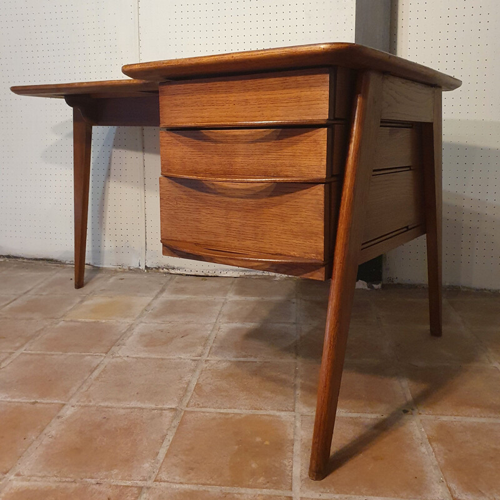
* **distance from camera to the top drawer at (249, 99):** 5 feet.
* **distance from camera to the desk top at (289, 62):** 5 feet.
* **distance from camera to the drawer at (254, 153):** 5 feet.
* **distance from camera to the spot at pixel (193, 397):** 6 feet.
